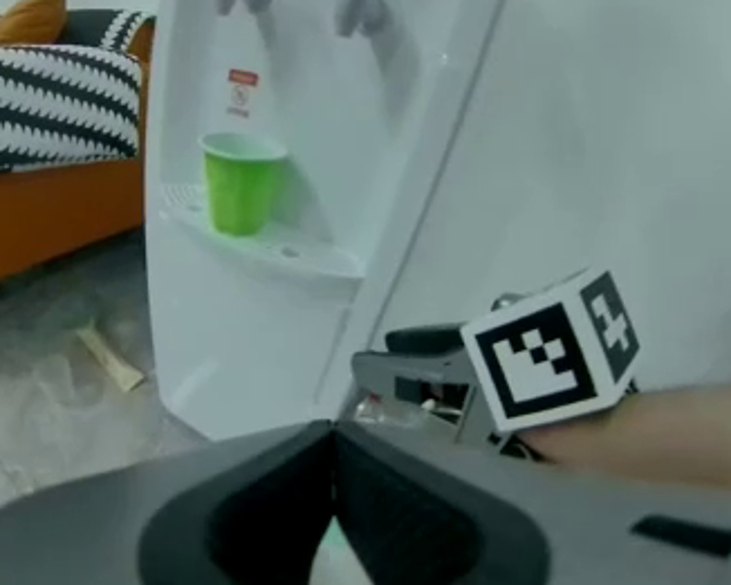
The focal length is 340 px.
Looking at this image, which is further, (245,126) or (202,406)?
(202,406)

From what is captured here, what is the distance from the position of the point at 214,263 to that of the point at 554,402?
0.33 m

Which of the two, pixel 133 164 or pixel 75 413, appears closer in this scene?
pixel 75 413

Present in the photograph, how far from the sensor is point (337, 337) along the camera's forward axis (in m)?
0.34

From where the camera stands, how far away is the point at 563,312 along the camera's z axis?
159 millimetres

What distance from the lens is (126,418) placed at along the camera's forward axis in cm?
52.7

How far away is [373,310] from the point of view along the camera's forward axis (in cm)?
30.8

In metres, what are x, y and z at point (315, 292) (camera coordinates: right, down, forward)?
(-0.048, 0.000, 0.321)

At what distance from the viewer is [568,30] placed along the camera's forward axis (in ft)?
1.19

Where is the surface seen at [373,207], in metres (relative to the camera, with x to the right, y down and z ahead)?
(0.007, -0.073, 0.285)

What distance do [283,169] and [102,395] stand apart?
1.915ft

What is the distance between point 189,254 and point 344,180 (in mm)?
203

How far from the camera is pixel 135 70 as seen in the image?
0.50 metres

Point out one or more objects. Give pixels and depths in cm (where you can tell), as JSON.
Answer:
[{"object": "green cup", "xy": [245, 182], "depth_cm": 24.6}, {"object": "orange sofa", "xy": [14, 227]}, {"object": "water dispenser", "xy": [341, 21]}]

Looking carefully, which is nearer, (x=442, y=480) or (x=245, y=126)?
(x=442, y=480)

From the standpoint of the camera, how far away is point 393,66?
0.23 m

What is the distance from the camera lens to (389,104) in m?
0.24

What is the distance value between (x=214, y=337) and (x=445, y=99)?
0.37 metres
